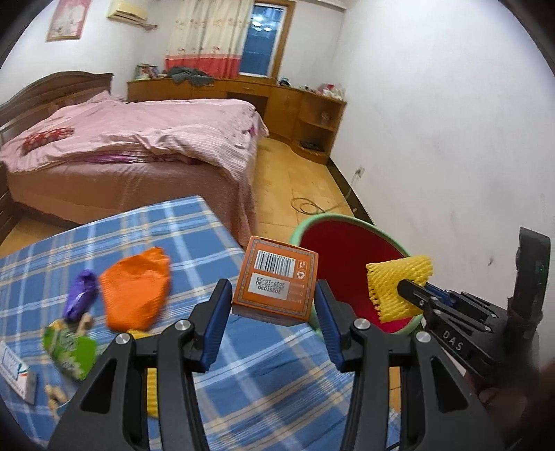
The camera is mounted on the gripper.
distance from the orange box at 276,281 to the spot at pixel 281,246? approx 2.0 cm
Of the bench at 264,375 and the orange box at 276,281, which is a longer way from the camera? The bench is further away.
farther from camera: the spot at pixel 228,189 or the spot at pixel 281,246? The spot at pixel 228,189 is farther.
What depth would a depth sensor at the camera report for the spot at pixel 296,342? 21.2 cm.
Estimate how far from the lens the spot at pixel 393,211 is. I'd say 113.7 cm.
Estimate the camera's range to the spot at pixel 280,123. The spot at pixel 280,123 sits about 267.2 cm away.
